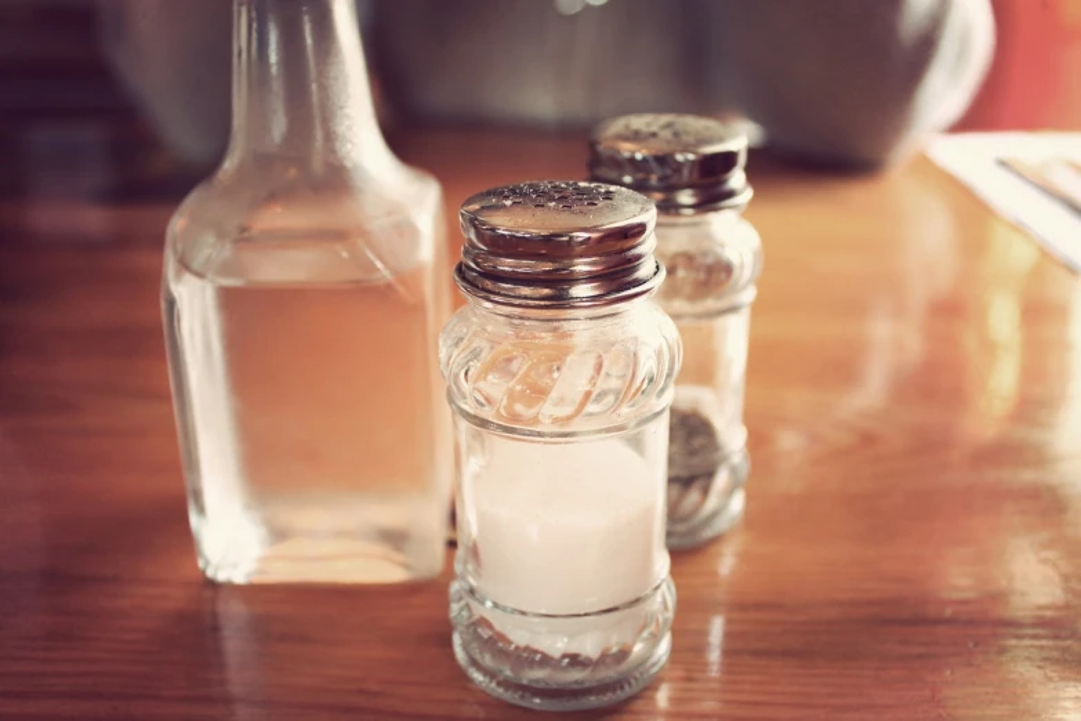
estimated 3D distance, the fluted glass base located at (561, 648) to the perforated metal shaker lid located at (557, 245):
8.3 centimetres.
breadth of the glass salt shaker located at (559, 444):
4.0 centimetres.
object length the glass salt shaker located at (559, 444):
10.2 centimetres.
